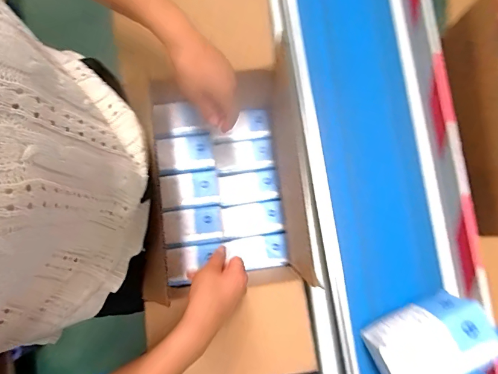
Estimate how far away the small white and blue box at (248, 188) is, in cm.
77.4
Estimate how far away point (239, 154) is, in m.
0.768
